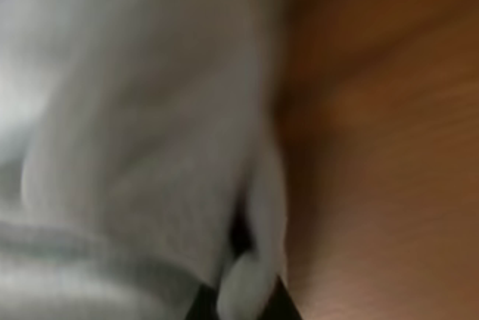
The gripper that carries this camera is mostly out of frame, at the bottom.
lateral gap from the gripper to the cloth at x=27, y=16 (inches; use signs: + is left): 3
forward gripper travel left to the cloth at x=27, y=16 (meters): 0.08
